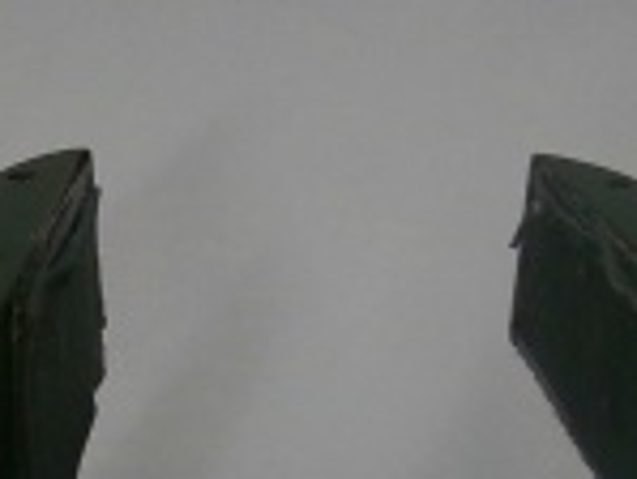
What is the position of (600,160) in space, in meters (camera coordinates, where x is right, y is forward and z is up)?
(0.060, 0.204, 0.017)

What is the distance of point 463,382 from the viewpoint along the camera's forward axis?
176mm

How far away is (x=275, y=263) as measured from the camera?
17.6 cm

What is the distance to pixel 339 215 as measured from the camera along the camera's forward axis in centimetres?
18.3

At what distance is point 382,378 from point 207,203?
4.7 cm

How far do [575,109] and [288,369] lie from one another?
90 millimetres

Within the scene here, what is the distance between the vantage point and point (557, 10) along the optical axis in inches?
8.55

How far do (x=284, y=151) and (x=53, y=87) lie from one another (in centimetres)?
4.7

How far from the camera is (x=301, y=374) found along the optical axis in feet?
0.553

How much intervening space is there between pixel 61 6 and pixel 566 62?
4.37 inches

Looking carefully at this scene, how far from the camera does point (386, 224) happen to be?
185 mm

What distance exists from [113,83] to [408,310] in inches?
2.86

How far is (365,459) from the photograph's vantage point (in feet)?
0.543

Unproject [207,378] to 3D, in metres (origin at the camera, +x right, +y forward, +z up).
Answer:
(-0.020, 0.164, -0.025)

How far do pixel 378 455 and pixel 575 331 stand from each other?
0.073 m

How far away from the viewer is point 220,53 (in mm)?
190

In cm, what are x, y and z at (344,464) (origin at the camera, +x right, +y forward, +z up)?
(0.4, 16.4, -4.0)

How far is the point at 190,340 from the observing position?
166 mm
